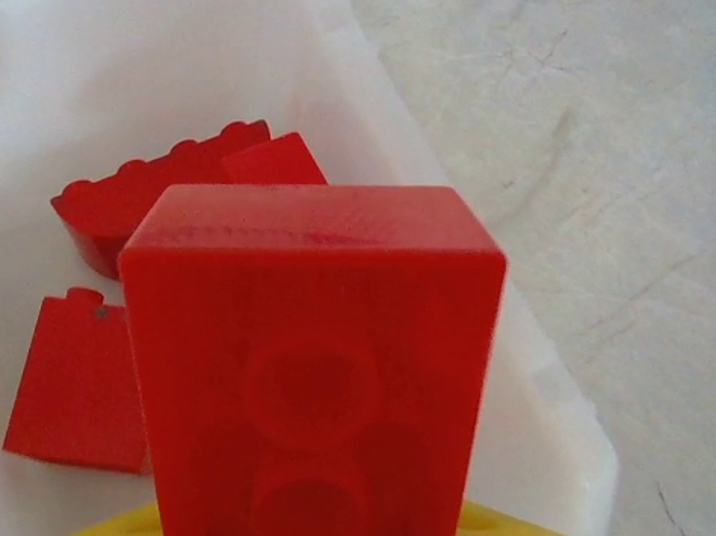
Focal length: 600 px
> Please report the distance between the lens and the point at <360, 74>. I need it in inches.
about 5.1 in
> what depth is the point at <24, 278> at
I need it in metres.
about 0.170 m
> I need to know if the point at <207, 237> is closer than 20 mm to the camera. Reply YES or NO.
NO
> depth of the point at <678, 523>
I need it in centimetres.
about 18.4 cm
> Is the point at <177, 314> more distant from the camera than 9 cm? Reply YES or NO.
NO
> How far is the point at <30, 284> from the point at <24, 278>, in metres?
about 0.003 m
